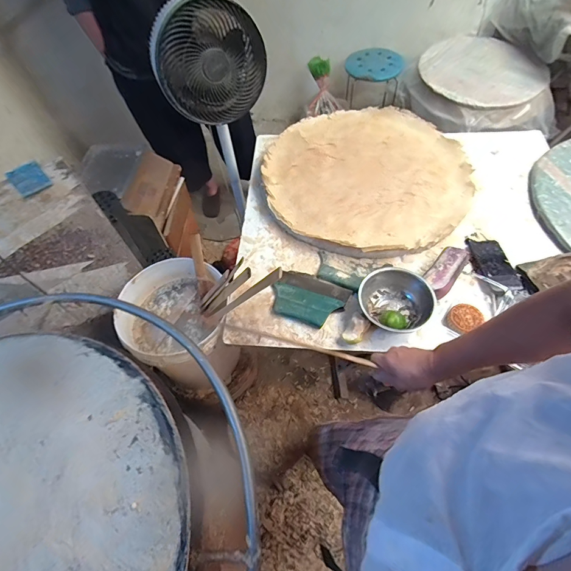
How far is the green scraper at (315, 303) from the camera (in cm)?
83.2
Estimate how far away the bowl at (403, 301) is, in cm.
78.9
